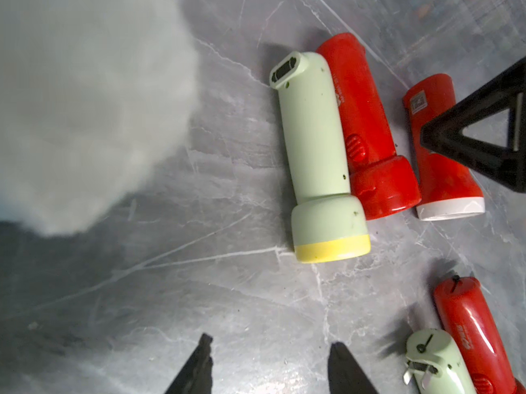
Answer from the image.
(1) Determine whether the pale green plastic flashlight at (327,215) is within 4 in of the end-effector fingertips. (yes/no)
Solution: Yes.
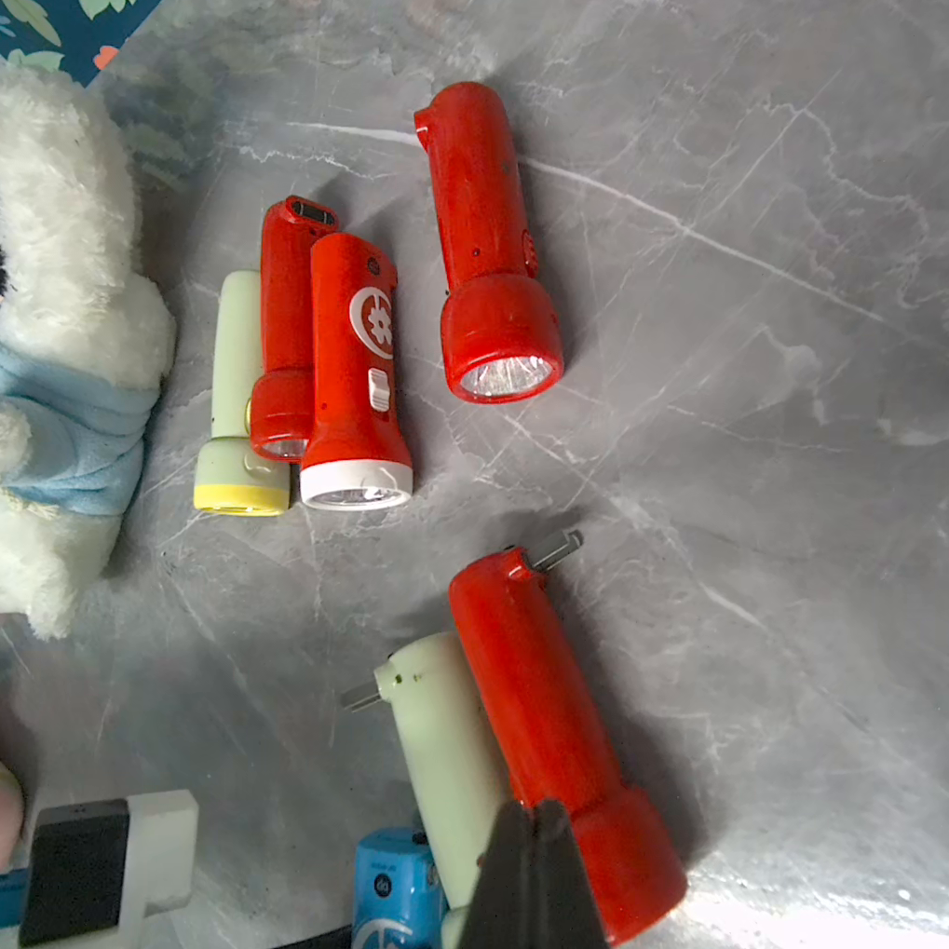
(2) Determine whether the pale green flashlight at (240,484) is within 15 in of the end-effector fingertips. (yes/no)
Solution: Yes.
